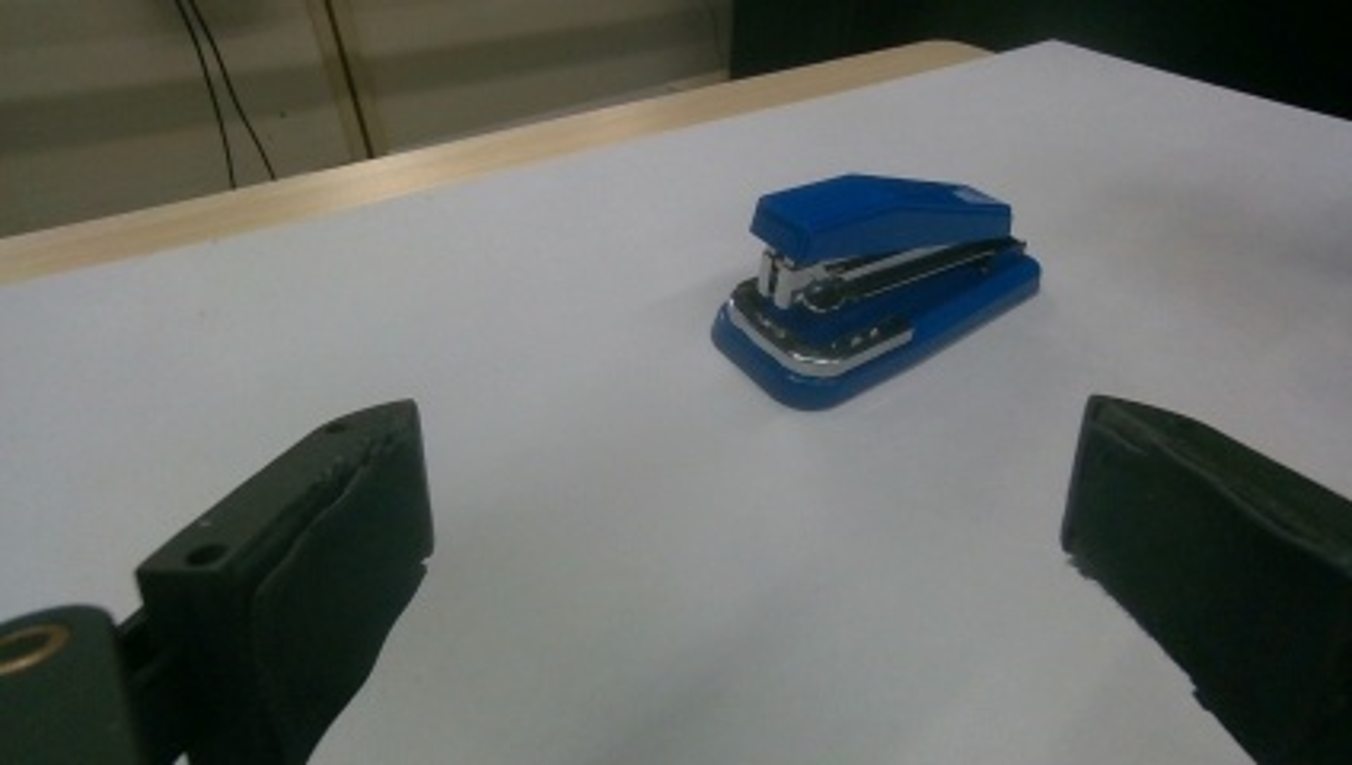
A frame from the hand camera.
Prompt: Determine whether the stapler seen at (894, 262) is narrower than 3.3 centimeters.
Response: No.

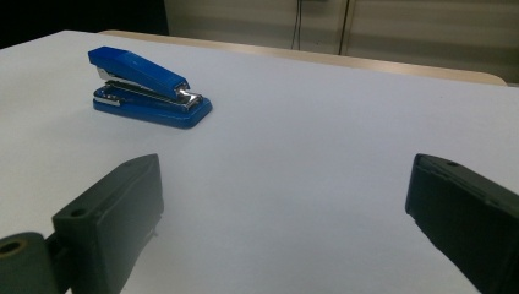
Prompt: Determine whether the blue stapler is narrower than 10 centimeters.
Response: Yes.

